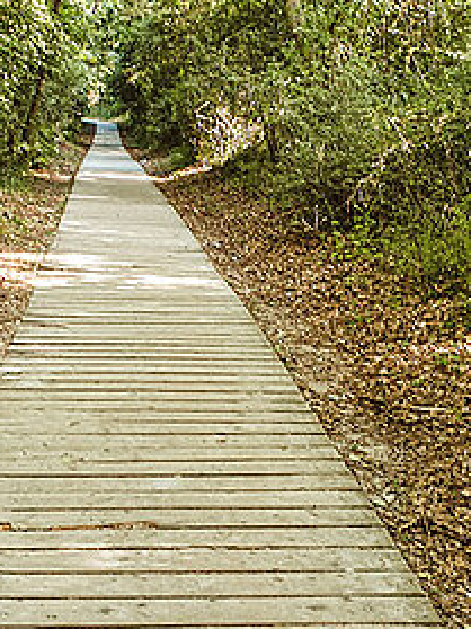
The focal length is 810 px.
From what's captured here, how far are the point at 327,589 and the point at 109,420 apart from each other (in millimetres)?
1933

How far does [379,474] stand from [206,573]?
1429mm

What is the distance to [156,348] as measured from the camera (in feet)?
20.5

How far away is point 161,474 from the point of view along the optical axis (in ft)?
13.9

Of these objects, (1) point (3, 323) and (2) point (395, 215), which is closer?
(1) point (3, 323)

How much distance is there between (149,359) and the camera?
5.97 meters

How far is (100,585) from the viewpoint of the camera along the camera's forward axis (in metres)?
3.27

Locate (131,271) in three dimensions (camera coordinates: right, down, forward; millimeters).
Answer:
(-1127, -471, 8741)

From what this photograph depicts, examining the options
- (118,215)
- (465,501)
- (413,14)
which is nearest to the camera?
(465,501)

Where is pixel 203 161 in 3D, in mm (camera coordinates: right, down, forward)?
(-776, -3735, 19538)

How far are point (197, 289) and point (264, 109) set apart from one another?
18.5 feet

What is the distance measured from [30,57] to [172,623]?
38.7ft

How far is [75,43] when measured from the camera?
15332mm

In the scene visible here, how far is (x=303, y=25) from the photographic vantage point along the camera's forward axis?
40.2 feet

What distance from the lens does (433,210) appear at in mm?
8203

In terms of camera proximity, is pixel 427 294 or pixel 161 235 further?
pixel 161 235

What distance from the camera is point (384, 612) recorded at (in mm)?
3249

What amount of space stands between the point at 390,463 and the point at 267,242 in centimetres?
613

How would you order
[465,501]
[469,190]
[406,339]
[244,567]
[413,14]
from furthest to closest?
[413,14] → [469,190] → [406,339] → [465,501] → [244,567]

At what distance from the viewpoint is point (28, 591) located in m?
3.19

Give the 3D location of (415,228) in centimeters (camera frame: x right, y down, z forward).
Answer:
(183, -88, 832)

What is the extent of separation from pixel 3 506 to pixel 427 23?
7.98 metres

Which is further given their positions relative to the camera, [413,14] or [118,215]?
[118,215]
